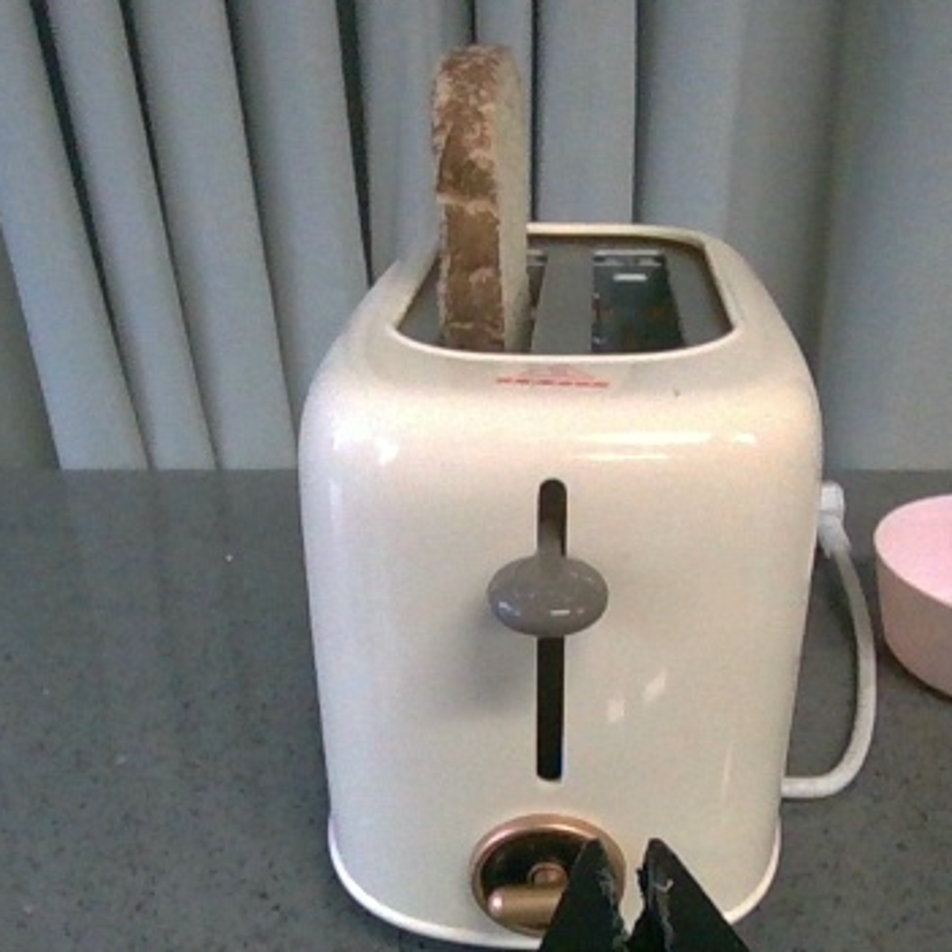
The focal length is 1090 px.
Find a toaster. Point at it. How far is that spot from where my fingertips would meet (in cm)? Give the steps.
Where the fingertips would meet: pixel (599, 856), depth ~ 10.2 cm
Toaster: pixel (562, 532), depth ~ 23.0 cm
Forward = object depth - fingertip depth = 23.0 - 10.2 = 12.8 cm
Right of the fingertips ~ 0.4 cm
Down from the fingertips ~ -4.2 cm
Distance = sqrt(forward**2 + right**2 + down**2) = sqrt(12.8**2 + 0.4**2 + (-4.2)**2) = 13.5 cm
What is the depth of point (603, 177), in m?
0.531
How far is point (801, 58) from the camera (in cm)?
53.9
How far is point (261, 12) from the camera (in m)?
0.501
